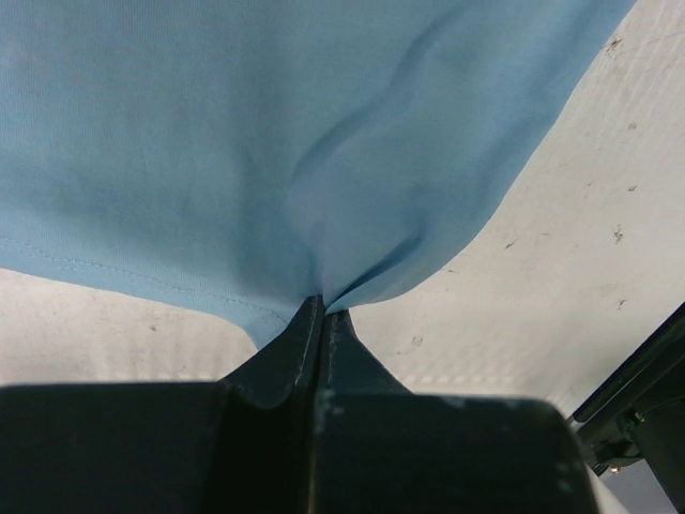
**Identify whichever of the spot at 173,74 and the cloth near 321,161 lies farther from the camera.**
the cloth near 321,161

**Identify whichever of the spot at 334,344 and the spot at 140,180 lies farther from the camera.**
the spot at 140,180

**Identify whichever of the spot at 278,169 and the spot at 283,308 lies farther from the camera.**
the spot at 283,308

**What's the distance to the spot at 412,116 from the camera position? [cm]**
approximately 13.8 cm

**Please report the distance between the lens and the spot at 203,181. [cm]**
approximately 14.7 cm

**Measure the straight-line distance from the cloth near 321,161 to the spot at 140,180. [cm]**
approximately 6.3 cm

